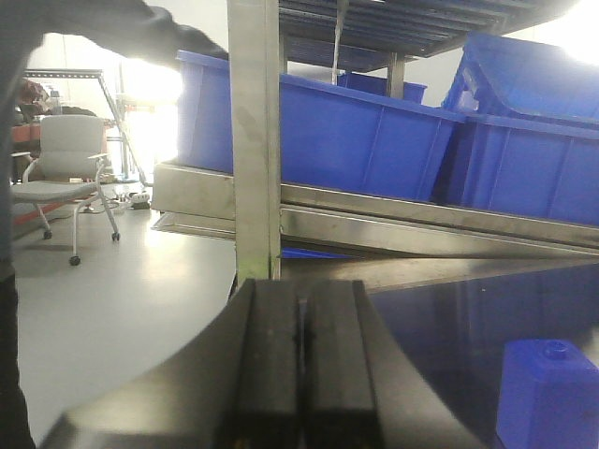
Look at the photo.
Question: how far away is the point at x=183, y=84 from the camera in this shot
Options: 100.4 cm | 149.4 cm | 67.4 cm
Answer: 67.4 cm

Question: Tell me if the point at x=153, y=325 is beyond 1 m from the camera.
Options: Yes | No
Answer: Yes

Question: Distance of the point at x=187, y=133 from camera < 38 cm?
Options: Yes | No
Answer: No

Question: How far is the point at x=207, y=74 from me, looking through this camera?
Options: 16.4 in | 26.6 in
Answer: 26.6 in

